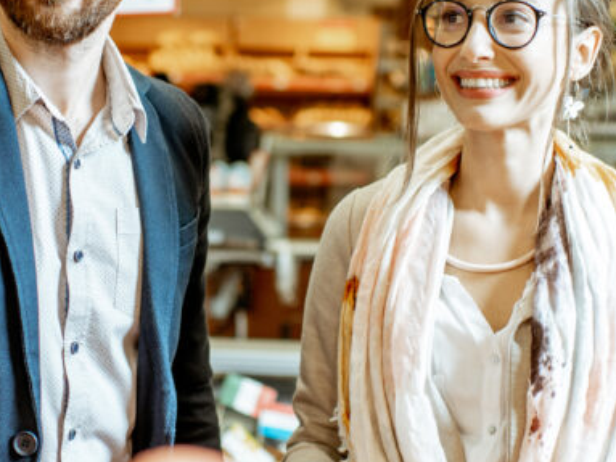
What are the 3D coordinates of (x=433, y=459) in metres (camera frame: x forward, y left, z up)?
(1.48, -0.16, -0.29)

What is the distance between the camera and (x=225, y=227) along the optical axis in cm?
400

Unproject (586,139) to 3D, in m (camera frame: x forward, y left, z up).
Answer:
(1.88, -0.44, 0.15)

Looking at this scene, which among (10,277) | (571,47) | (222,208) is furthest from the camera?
(222,208)

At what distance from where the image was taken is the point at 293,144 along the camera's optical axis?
17.9 feet

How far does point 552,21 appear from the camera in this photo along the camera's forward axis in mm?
1533

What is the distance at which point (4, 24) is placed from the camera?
1.44 m

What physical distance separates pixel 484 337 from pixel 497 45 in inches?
14.9

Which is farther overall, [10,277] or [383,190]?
[383,190]

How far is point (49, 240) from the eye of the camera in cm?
138

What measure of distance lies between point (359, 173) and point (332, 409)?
13.2ft

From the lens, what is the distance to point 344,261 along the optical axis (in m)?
1.69

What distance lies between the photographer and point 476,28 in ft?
4.95

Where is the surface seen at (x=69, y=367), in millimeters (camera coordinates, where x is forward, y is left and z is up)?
(1374, 285, -164)

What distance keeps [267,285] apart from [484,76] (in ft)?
14.4

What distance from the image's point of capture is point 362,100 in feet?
42.6

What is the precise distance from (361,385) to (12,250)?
0.51m

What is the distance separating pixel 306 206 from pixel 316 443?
4234mm

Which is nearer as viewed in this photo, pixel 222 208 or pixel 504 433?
pixel 504 433

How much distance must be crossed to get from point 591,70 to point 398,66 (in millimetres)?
11747

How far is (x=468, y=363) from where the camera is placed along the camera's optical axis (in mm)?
1540

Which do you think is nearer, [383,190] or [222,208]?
[383,190]

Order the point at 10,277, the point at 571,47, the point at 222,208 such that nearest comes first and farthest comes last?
the point at 10,277 < the point at 571,47 < the point at 222,208
